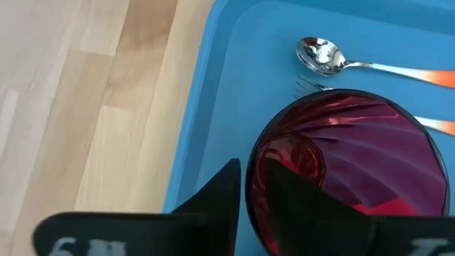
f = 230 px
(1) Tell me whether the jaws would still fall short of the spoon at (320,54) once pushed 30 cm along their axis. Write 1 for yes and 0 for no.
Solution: 0
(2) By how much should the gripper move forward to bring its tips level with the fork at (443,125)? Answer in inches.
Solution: 4.6 in along the approach axis.
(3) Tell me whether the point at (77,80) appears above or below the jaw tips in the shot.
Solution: In the shot, the point at (77,80) is above the jaw tips.
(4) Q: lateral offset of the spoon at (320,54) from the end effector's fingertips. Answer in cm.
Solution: Best guess: 7.7 cm to the right.
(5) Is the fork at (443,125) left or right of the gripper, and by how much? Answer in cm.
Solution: Roughly 19.9 cm to the right.
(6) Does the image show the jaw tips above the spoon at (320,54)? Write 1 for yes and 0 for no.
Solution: 0.
